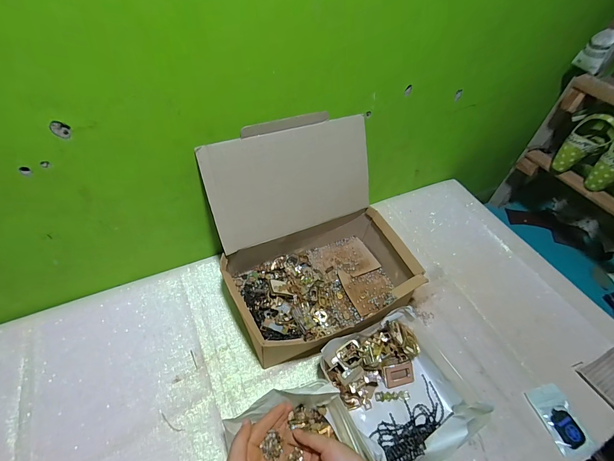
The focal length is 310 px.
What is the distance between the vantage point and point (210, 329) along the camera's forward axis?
57.8 centimetres

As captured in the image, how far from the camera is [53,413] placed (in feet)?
1.575

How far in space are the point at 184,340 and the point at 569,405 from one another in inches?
26.43

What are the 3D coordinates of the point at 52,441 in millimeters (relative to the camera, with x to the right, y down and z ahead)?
(-377, 311, 457)

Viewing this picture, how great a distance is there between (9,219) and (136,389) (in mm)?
318

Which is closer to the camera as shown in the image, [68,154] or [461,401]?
[68,154]

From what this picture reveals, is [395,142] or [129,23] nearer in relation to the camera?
[129,23]

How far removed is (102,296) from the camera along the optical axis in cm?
61.4

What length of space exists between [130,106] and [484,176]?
0.942 m

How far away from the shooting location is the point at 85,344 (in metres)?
0.547

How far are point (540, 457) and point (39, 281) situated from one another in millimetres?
866

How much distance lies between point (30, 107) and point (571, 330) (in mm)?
941

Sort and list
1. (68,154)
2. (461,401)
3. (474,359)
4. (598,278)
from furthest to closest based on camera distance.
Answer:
(598,278)
(474,359)
(461,401)
(68,154)

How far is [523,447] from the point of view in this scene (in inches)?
19.27

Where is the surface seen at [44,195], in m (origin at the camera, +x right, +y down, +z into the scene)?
(-0.364, -0.049, 0.429)

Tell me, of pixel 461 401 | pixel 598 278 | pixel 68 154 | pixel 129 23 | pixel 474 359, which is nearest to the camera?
pixel 129 23

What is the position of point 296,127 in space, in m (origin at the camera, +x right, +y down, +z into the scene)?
(-0.017, -0.177, 0.528)

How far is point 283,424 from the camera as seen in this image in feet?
1.293

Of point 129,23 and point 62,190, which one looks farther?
point 62,190

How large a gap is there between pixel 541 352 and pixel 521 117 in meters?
0.607

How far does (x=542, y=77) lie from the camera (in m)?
0.752

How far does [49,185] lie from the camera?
1.392 feet

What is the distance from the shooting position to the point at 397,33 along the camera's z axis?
1.681ft
